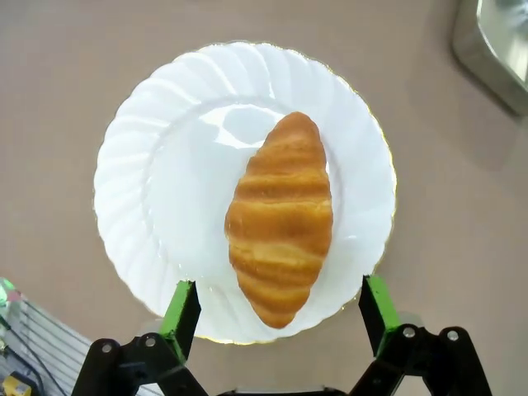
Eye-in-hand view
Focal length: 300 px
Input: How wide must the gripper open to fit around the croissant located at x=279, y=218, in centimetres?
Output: 7 cm
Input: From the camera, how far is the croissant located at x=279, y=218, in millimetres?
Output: 168 mm
